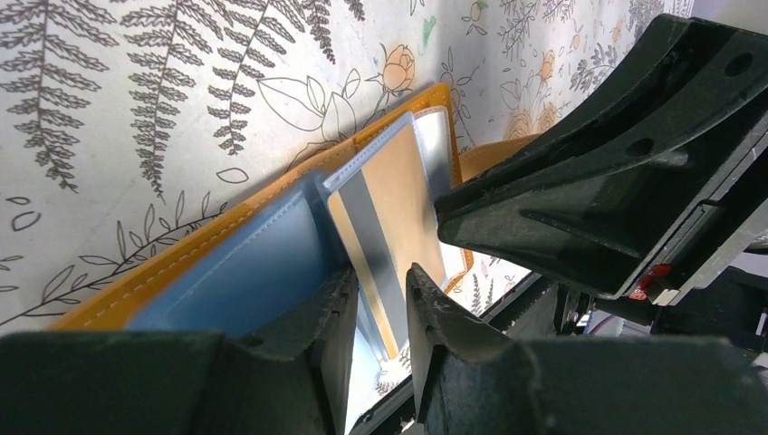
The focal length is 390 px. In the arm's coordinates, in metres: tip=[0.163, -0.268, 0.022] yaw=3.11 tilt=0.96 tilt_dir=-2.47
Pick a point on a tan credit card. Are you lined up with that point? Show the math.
Tan credit card: pixel (379, 206)
Going straight down, the gripper lands at: (376, 269)
Offset right in the picture ≈ 0.002 m
Offset up in the picture ≈ 0.025 m
Picture right, in the arm's axes = (cos(yaw), sin(yaw)) = (cos(3.11), sin(3.11)) = (-1.000, 0.032)
Picture up, in the arm's axes = (-sin(yaw), cos(yaw)) = (-0.032, -1.000)
Move = offset right * picture right + offset up * picture up = 0.002 * (-1.000, 0.032) + 0.025 * (-0.032, -1.000) = (-0.003, -0.025) m
Goal = tip + move = (0.163, -0.268) + (-0.003, -0.025) = (0.160, -0.293) m
Distance to move = sqrt((-0.003)^2 + (-0.025)^2) = 0.025 m
Lined up (within 0.02 m)? 0.025 >= 0.02, so no
